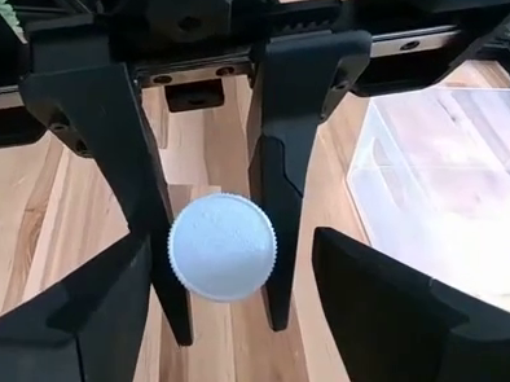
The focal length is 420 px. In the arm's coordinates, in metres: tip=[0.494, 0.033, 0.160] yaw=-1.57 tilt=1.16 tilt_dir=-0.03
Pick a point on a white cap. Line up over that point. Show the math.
White cap: at (223, 238)
Spot straight below the gripper: (242, 243)
Offset right in the picture ≈ -0.005 m
Offset up in the picture ≈ -0.002 m
Picture right, in the arm's axes = (cos(yaw), sin(yaw)) = (cos(-1.57), sin(-1.57)) = (0.001, -1.000)
Picture up, in the arm's axes = (-sin(yaw), cos(yaw)) = (1.000, 0.001)
Move = offset right × picture right + offset up × picture up = -0.005 × (0.001, -1.000) + (-0.002) × (1.000, 0.001) = (-0.002, 0.005) m
Goal = tip + move = (0.494, 0.033) + (-0.002, 0.005) = (0.492, 0.038) m
Distance to move = √((-0.002)² + 0.005²) = 0.005 m
Lined up before the move (within 0.02 m)? 0.005 < 0.02, so yes
